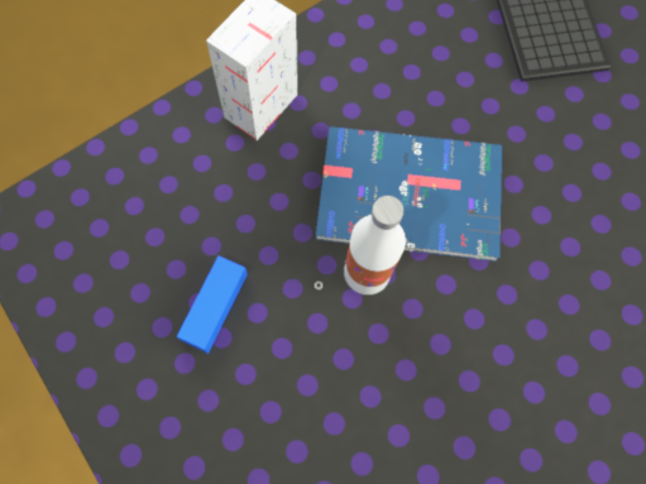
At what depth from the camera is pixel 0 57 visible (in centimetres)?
192.7

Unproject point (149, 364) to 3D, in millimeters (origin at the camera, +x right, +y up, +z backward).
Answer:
(-219, -155, -819)

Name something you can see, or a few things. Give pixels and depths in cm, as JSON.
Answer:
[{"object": "bottle", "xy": [376, 247], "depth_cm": 69.9}, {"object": "block", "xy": [213, 305], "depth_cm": 81.2}, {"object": "box", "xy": [255, 63], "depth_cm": 76.0}]

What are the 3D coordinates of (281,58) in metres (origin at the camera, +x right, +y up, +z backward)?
(-0.053, 0.233, -0.814)

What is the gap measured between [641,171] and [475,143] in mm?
231

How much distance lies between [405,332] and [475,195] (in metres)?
0.210

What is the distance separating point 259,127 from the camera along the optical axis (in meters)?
0.897

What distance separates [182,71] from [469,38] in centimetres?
116.4

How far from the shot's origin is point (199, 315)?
0.807 meters

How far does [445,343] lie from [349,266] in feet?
0.536

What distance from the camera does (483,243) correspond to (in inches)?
34.07

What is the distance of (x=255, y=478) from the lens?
30.79 inches

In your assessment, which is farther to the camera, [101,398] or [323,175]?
[323,175]

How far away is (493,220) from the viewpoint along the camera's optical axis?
34.48 inches

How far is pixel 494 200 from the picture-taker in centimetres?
88.5

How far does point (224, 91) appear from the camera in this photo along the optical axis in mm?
848
